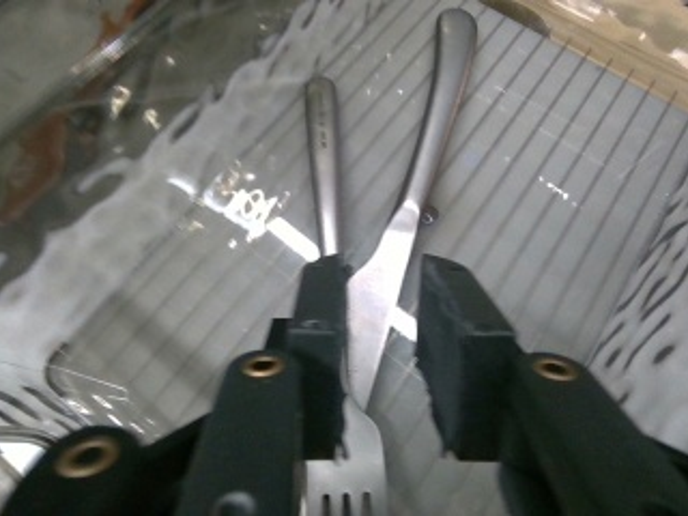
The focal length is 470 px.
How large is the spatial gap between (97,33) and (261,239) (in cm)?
8.2

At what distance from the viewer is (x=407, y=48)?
208 millimetres

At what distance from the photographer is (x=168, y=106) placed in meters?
0.191

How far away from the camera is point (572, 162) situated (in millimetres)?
189

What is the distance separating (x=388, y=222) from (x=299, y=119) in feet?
0.190

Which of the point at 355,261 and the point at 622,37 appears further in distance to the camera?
the point at 622,37

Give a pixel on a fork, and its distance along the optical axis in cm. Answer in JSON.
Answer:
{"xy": [342, 489], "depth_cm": 12.3}

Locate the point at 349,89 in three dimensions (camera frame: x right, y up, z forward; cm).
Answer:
(0.2, 7.2, 19.8)

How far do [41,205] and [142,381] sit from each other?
70mm

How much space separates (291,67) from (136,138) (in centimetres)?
6.7

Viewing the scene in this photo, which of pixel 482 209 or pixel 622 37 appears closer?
pixel 482 209

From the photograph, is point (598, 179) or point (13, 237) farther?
point (598, 179)

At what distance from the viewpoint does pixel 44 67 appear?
129mm

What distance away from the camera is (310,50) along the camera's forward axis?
0.186 meters

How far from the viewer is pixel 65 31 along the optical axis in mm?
128

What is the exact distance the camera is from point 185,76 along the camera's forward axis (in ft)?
0.641

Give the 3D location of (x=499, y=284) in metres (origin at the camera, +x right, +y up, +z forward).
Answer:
(0.056, -0.010, 0.169)

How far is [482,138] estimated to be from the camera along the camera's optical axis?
0.630 feet
